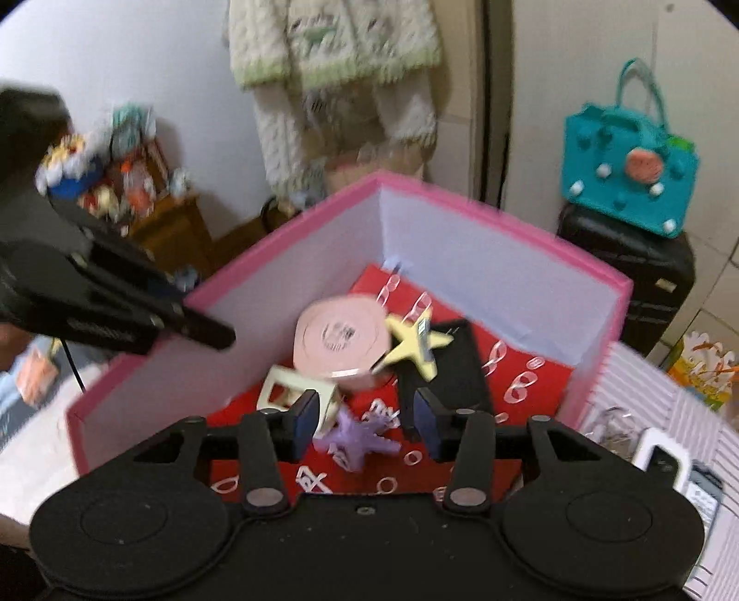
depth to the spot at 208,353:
221 millimetres.
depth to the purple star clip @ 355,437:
215 millimetres.
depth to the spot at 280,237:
226 millimetres.
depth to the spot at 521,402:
216 millimetres.
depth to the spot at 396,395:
233 millimetres.
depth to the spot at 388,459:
212 millimetres.
